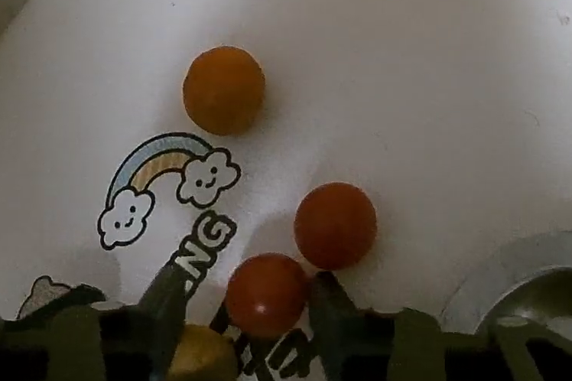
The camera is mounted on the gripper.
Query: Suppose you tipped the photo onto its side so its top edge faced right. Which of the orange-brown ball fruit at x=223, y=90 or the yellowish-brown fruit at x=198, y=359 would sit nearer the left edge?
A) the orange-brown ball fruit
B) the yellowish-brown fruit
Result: B
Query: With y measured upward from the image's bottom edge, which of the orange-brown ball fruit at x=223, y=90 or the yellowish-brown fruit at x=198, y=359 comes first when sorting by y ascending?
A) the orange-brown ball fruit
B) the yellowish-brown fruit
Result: B
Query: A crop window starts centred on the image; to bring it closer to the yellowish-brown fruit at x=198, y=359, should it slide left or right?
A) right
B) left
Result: B
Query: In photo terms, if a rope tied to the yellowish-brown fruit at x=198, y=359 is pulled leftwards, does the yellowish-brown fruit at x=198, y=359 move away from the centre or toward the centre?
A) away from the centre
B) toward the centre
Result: A
